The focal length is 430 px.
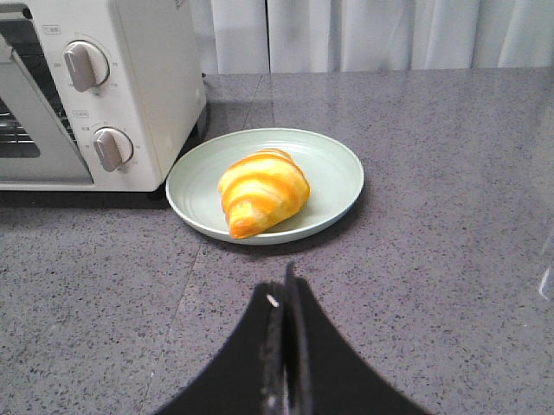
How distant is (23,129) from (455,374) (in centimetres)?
39.3

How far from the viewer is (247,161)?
378 millimetres

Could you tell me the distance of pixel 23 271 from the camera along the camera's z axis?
0.370 m

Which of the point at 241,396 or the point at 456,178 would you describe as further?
the point at 456,178

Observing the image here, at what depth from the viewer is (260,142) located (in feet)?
1.642

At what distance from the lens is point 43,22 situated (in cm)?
32.1

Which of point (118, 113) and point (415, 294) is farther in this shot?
point (118, 113)

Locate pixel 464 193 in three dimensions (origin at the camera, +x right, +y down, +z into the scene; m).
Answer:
(0.189, -0.004, 0.427)

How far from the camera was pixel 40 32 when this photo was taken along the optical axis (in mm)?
325

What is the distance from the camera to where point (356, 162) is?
0.432 meters

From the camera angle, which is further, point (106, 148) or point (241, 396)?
point (106, 148)

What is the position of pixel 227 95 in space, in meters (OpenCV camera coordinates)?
(-0.073, -0.160, 0.667)

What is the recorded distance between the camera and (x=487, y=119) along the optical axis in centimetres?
55.2

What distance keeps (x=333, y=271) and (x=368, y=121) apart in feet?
0.927

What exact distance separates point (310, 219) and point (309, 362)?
322 mm

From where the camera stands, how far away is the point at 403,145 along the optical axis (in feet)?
1.675

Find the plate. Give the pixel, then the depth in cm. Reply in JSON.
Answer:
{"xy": [334, 169], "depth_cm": 45.2}

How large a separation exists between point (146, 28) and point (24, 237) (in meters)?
0.227
